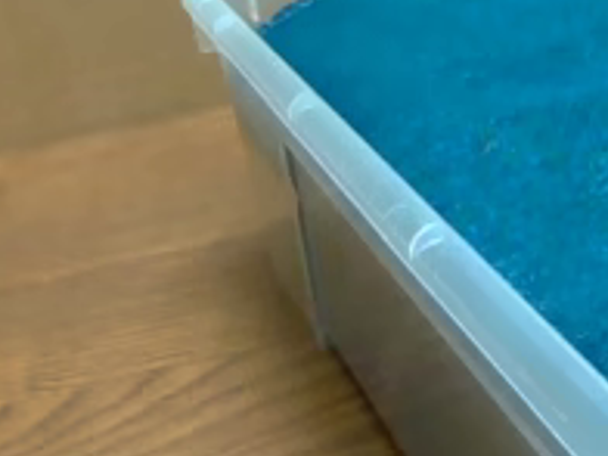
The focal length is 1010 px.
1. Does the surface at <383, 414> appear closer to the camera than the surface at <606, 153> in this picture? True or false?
false
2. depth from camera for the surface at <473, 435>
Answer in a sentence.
From the viewpoint of this photo, the surface at <473, 435> is 25.3 cm away.
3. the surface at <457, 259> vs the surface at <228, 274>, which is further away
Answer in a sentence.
Comparing the surface at <228, 274> and the surface at <457, 259>, the more distant object is the surface at <228, 274>.
